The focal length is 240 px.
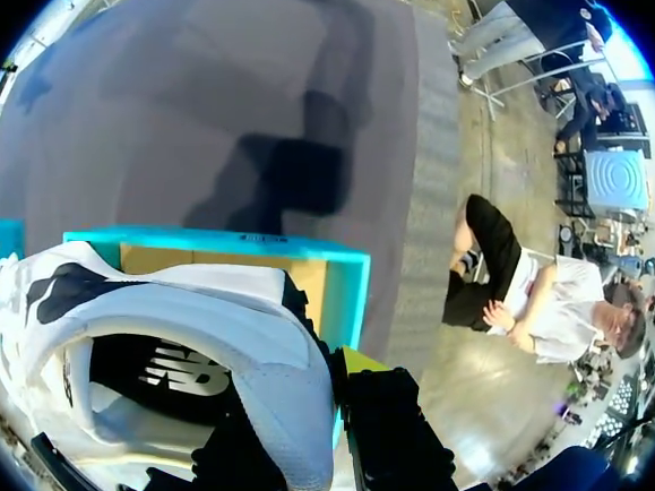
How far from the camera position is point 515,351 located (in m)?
1.760

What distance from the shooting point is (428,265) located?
0.417 metres

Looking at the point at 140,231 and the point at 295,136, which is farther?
the point at 295,136

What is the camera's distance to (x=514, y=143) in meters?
1.435

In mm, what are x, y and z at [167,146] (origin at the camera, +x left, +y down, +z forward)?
(250, -159, 293)

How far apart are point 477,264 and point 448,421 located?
1716 mm

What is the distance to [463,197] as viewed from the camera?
132.6 cm

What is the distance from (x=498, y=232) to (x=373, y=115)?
749 mm

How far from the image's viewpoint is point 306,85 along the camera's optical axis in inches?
13.03

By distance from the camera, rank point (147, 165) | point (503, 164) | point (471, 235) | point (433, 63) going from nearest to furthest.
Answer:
point (147, 165) → point (433, 63) → point (471, 235) → point (503, 164)

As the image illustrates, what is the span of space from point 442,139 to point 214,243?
43.7cm

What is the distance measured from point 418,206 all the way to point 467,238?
25.78 inches

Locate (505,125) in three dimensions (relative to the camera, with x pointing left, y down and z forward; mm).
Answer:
(-1476, -1022, 1393)

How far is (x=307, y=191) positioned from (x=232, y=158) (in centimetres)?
12.5

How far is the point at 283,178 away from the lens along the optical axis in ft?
1.124

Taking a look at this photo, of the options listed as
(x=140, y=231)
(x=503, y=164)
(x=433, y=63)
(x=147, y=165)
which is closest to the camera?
(x=140, y=231)

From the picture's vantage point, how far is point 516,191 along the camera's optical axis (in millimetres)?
1475

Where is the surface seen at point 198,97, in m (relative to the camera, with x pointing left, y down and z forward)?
(0.207, -0.243, 0.293)

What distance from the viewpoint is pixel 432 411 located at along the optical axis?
153.9 cm

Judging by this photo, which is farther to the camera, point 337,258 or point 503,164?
point 503,164

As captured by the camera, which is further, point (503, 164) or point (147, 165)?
point (503, 164)

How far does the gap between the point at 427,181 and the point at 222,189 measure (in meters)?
0.346

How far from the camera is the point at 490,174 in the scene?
1.378 m
